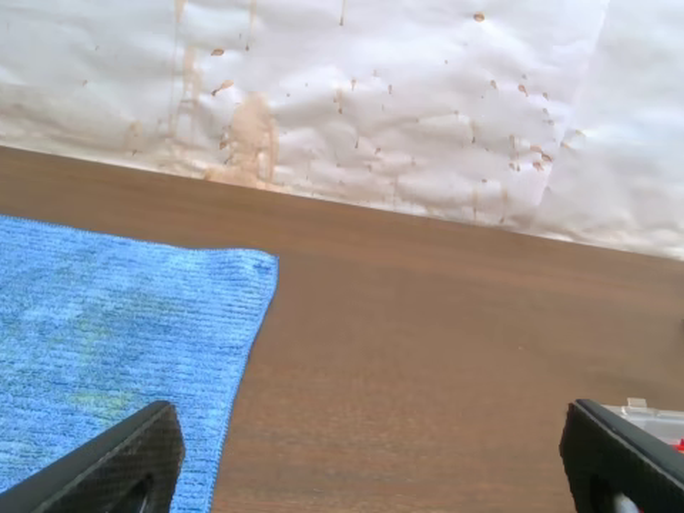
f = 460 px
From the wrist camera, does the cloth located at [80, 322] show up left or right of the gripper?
Left
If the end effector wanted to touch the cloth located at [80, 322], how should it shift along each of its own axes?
Left by 21.2cm, down by 11.3cm, forward by 18.9cm
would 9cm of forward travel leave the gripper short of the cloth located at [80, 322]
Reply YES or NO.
YES
